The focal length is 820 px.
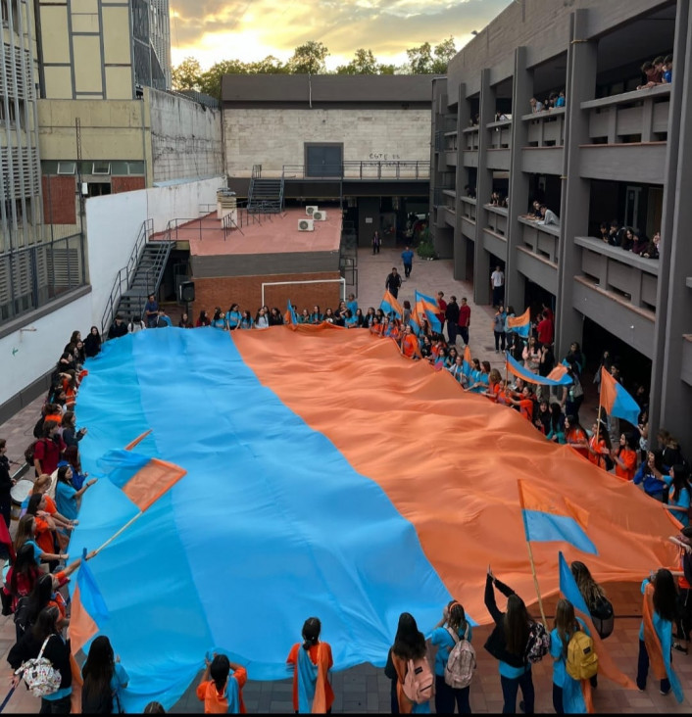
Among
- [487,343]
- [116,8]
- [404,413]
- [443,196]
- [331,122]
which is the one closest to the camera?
[404,413]

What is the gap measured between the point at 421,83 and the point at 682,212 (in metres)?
38.5

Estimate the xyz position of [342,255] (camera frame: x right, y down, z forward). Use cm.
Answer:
(-14, -421, 3319)

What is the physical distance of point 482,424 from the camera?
498 inches

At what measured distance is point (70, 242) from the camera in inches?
856

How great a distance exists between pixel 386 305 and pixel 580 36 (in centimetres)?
798

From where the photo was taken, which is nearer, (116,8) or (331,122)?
(116,8)

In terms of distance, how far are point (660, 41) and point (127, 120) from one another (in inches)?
843

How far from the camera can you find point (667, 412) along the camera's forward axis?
12797mm

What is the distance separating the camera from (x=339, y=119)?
160 feet

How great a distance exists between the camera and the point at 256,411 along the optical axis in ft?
44.7

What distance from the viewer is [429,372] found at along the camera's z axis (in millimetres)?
15703

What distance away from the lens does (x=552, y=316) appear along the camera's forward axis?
2059 centimetres

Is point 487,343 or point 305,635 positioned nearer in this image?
point 305,635

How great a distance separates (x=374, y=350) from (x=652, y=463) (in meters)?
7.95

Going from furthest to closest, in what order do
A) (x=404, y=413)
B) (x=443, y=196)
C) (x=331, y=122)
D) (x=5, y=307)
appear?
1. (x=331, y=122)
2. (x=443, y=196)
3. (x=5, y=307)
4. (x=404, y=413)

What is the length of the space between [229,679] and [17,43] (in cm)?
3008

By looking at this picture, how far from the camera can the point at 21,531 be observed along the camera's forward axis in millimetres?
8469

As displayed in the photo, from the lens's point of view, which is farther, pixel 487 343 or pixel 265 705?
pixel 487 343

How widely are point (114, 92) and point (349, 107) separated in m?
19.0

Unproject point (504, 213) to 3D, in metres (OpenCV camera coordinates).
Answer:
(5.08, -4.67, 26.19)

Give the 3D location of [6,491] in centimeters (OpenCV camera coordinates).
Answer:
(-449, 176, 1079)

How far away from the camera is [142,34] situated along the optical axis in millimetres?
34812
